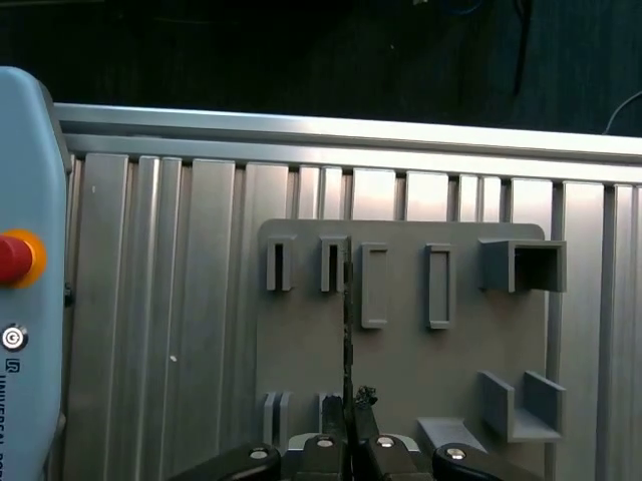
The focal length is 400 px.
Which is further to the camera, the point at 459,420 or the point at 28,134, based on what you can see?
the point at 459,420

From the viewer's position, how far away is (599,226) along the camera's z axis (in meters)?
0.294

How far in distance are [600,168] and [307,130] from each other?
221mm

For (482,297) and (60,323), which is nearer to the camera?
(60,323)

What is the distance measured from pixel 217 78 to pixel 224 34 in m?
0.126

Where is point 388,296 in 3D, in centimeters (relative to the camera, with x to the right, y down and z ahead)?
(4.9, 3.6, 28.2)

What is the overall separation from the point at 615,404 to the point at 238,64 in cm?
109.7

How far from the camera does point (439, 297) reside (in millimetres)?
275

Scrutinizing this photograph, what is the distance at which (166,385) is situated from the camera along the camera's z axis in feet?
0.937

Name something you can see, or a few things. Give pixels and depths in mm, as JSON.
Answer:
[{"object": "grey fixture plate", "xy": [461, 351], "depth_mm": 283}, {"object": "narrow slot block", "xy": [333, 267], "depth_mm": 270}]

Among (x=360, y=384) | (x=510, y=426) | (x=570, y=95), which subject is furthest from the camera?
(x=570, y=95)

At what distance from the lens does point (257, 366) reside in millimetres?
282

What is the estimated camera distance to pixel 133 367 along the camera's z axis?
286 mm

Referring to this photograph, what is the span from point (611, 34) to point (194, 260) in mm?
1399

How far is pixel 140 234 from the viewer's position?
288mm

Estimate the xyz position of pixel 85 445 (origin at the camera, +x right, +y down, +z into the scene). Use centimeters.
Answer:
(-16.9, 14.4, 28.4)

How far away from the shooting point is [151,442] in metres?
0.285

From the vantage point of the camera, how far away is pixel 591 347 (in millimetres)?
291
